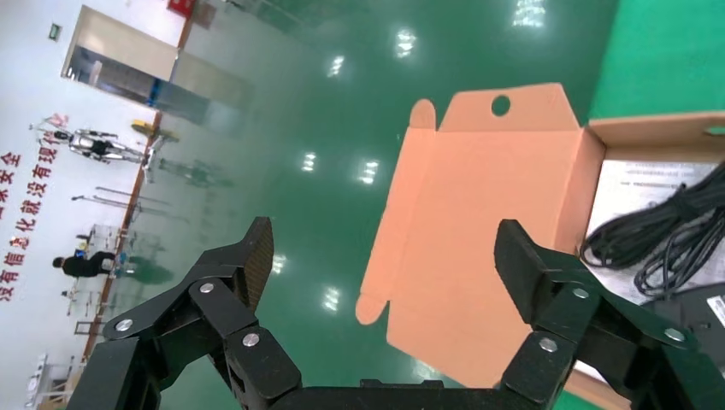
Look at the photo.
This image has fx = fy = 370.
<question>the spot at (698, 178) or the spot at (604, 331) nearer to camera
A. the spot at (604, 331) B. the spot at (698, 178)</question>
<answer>A. the spot at (604, 331)</answer>
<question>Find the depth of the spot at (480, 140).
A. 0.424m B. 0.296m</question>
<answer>A. 0.424m</answer>
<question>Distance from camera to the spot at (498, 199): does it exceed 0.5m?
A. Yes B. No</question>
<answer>B. No</answer>
